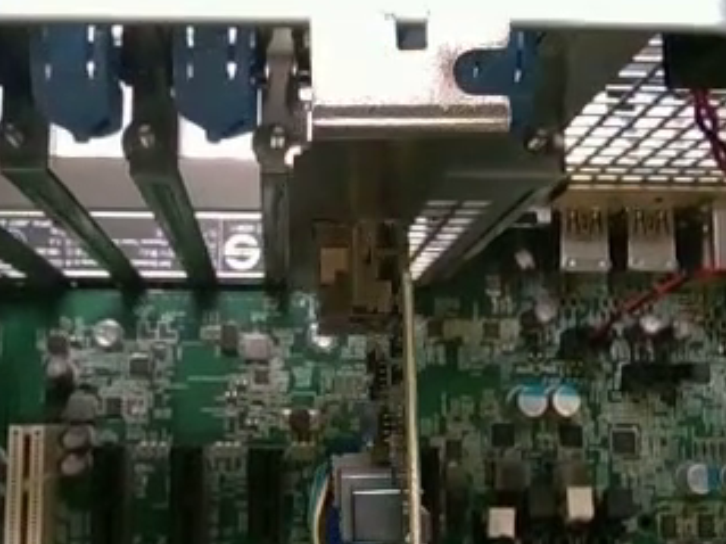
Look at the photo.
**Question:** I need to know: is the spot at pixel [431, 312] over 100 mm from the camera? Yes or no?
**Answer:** yes

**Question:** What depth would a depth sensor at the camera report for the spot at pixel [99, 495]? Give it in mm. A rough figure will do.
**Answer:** ~227 mm

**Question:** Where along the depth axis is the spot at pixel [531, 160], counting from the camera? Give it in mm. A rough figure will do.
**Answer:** ~144 mm

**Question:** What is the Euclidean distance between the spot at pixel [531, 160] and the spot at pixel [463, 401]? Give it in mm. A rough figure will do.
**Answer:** ~115 mm

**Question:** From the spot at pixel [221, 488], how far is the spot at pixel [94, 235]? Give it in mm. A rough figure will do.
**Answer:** ~83 mm

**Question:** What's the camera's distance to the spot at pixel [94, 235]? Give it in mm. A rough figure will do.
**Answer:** ~187 mm

